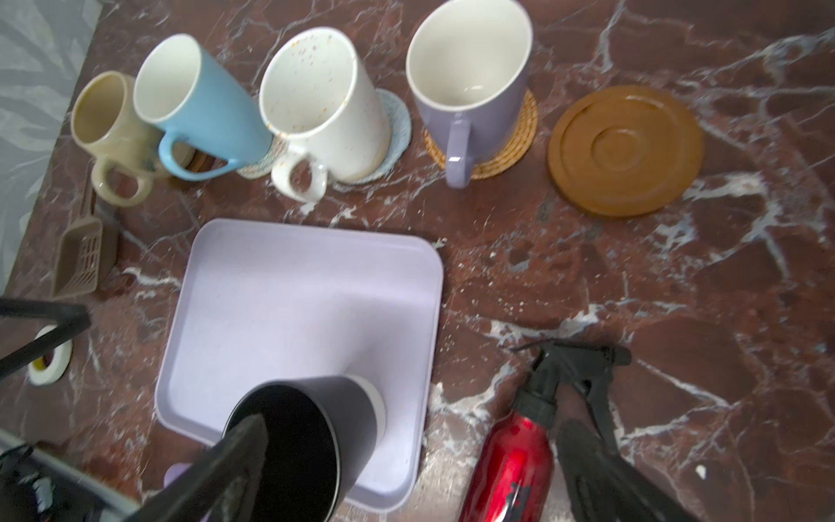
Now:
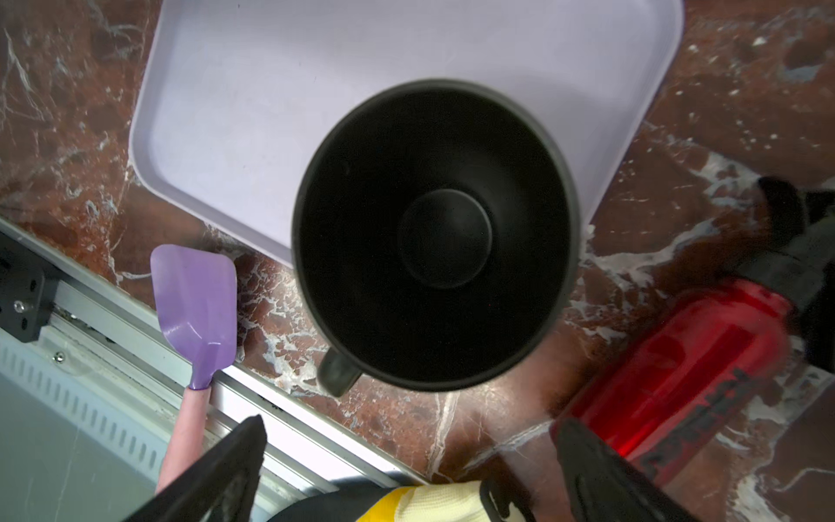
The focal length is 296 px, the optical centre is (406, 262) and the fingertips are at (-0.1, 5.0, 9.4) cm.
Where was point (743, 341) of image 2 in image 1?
[523, 460]
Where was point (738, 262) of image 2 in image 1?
[515, 398]
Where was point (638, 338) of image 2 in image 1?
[479, 464]
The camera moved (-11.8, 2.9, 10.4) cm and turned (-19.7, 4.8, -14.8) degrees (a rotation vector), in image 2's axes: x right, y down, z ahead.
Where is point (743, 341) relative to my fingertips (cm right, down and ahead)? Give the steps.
In image 1: (523, 460)
Lens distortion: small
With the camera's turn undone = (523, 460) rotated by (19.7, -4.8, 14.8) degrees = (447, 350)
Parallax in x = 447 − 743 = -296 px
Pixels from centre = 447 − 406 = 41 px
Depth = (focal length × move right − pixels from centre × move ahead) ÷ parallax = (296 × (-11.8) − 41 × 10.4) ÷ (-296) = (-3492.8 − 426.4) ÷ (-296) = -3919.2 ÷ (-296) = 13.2 cm
Right of the camera ≈ 15.1 cm
Down from the camera ≈ 3.3 cm
From the fingertips = (right, down, depth) − fingertips = (15.1, 3.3, 13.2) − (-0.1, 5.0, 9.4) = (15.2, -1.7, 3.8) cm
Between the fingers? no
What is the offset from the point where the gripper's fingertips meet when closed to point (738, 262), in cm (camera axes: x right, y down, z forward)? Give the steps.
In image 1: (515, 398)
Lens distortion: small
With the camera's turn undone = (515, 398) rotated by (19.7, -4.8, 14.8) degrees = (457, 304)
Parallax in x = 457 − 738 = -281 px
Pixels from centre = 457 − 406 = 51 px
Depth = (focal length × move right − pixels from centre × move ahead) ÷ parallax = (296 × (-11.8) − 51 × 10.4) ÷ (-281) = (-3492.8 − 530.4) ÷ (-281) = -4023.2 ÷ (-281) = 14.3 cm
Right of the camera = (x − centre x) × depth ÷ focal length = (738 − 406) × 14.3 ÷ 296 = 16.0 cm
Down from the camera = (y − centre y) × depth ÷ focal length = (262 − 262) × 14.3 ÷ 296 = 0.0 cm
From the fingertips = (right, down, depth) − fingertips = (16.0, 0.0, 14.3) − (-0.1, 5.0, 9.4) = (16.1, -5.0, 4.9) cm
Between the fingers? no
